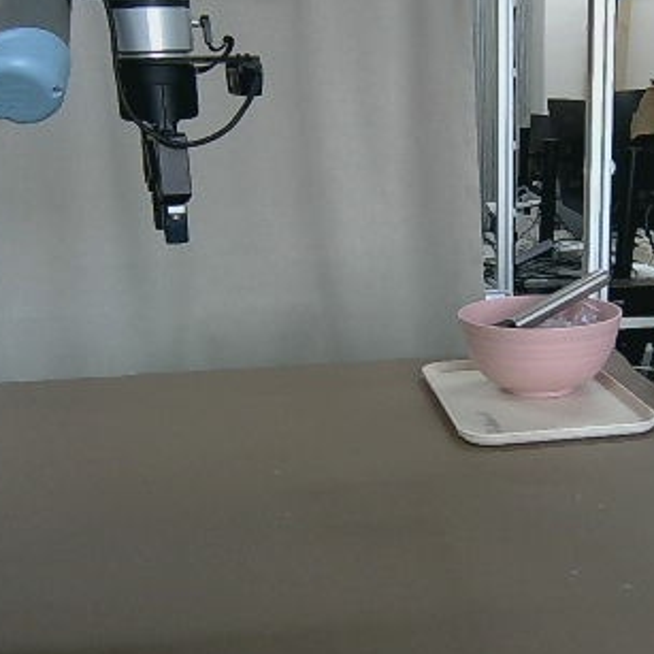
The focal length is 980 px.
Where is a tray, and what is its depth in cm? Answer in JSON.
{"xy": [488, 416], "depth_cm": 110.5}
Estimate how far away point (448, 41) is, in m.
1.859
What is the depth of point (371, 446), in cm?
104.0
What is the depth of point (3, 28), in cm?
74.0
